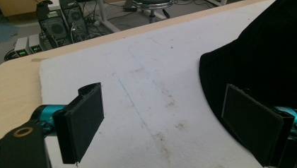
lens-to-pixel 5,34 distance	166 cm
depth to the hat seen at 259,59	20 cm
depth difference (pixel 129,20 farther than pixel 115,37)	144 cm
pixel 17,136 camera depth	6 cm
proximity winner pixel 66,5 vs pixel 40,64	pixel 40,64
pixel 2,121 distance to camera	23 cm
